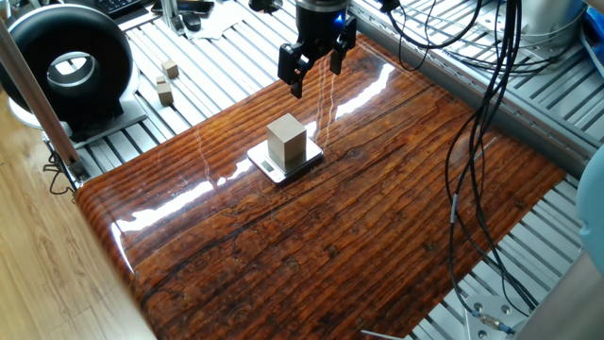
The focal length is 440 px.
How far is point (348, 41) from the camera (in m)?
0.73
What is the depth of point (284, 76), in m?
0.67
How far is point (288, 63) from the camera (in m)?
0.65
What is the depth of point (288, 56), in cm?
63.8
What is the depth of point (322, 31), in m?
0.62
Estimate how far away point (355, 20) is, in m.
0.69
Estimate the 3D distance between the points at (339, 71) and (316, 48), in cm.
10.2
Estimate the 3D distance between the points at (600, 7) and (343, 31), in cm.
40.9
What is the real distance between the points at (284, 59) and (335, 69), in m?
0.13
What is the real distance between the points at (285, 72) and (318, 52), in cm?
5.8
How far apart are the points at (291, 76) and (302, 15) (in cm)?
9.0
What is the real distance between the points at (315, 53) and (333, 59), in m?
0.09
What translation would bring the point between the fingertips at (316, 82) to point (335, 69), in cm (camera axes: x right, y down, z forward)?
3.3, -2.5, 1.3
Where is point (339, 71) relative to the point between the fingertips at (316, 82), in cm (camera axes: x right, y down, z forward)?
3.9, -2.1, 0.7
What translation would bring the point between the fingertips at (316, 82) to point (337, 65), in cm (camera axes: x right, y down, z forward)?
3.5, -3.0, 0.3
